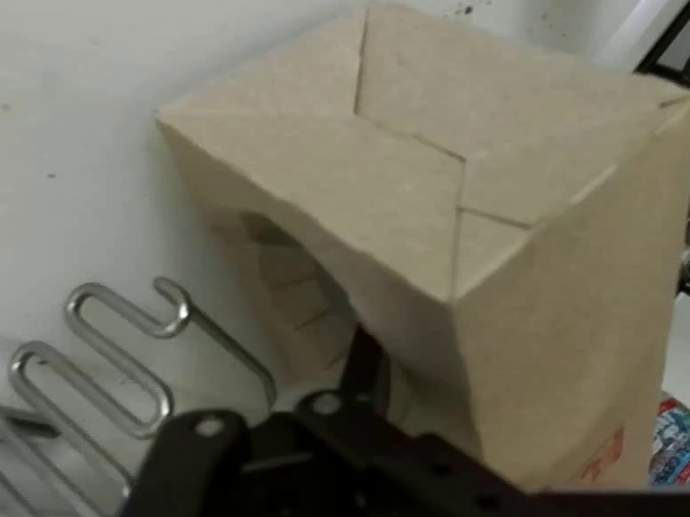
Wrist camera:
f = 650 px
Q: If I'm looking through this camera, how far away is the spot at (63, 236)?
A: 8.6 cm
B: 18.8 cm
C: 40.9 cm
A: B
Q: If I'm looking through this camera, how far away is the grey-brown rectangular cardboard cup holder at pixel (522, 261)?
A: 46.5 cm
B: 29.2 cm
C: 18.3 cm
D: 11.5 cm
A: D
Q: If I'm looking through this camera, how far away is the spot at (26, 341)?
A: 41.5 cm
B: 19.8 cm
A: B
